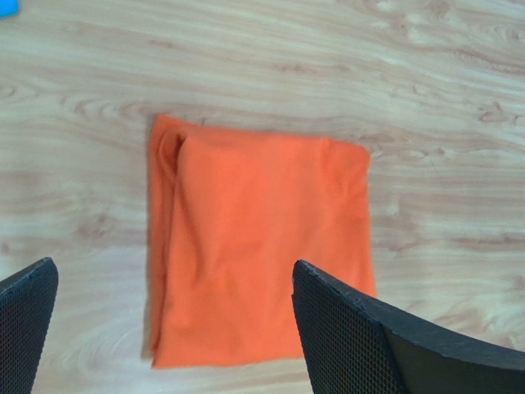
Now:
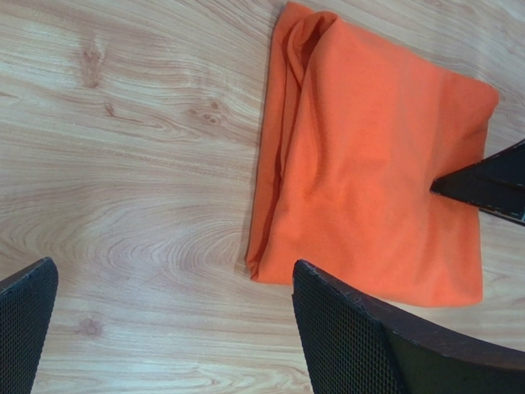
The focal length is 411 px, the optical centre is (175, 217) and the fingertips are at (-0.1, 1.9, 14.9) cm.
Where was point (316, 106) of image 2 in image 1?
[186, 209]
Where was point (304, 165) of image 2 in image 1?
[183, 261]
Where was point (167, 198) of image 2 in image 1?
[68, 310]
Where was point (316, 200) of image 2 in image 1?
[199, 289]
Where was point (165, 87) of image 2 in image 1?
[53, 215]
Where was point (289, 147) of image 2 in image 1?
[169, 247]
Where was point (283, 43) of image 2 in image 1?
[156, 151]
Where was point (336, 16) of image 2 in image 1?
[190, 129]
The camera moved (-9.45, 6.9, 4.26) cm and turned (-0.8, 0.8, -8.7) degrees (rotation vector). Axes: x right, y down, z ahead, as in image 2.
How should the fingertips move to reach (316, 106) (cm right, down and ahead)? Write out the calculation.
In image 1: (186, 209)
Lens distortion: small
Corrected for the turn = (186, 209) rotated by (0.8, -0.8, 8.7) degrees = (182, 205)
Shift in x = 182 - 316 = -134 px
Pixels from centre = 182 - 175 = 7 px
Depth = (focal length × move right - pixels from centre × move ahead) / shift = (411 × (-9.45) - 7 × 4.26) / (-134) = (-3883.95 - 29.82) / (-134) = -3913.77 / (-134) = 29.2 cm
Right of the camera = (x - centre x) × depth / focal length = (316 - 175) × 29.2 / 411 = 10.0 cm
Down from the camera = (y - centre y) × depth / focal length = (106 - 217) × 29.2 / 411 = -7.9 cm
From the fingertips = (right, down, depth) - fingertips = (10.0, -7.9, 29.2) - (-0.1, 1.9, 14.9) = (10.1, -9.8, 14.3) cm
Between the fingers? no
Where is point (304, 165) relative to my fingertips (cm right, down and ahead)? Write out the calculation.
In image 1: (183, 261)
Lens distortion: small
Corrected for the turn = (183, 261) rotated by (0.8, -0.8, 8.7) degrees = (171, 255)
Shift in x = 171 - 304 = -133 px
Pixels from centre = 171 - 175 = -4 px
Depth = (focal length × move right - pixels from centre × move ahead) / shift = (411 × (-9.45) - (-4) × 4.26) / (-133) = (-3883.95 - (-17.04)) / (-133) = -3866.91 / (-133) = 29.1 cm
Right of the camera = (x - centre x) × depth / focal length = (304 - 175) × 29.1 / 411 = 9.1 cm
Down from the camera = (y - centre y) × depth / focal length = (165 - 217) × 29.1 / 411 = -3.7 cm
From the fingertips = (right, down, depth) - fingertips = (9.1, -3.7, 29.1) - (-0.1, 1.9, 14.9) = (9.2, -5.6, 14.2) cm
Between the fingers? no
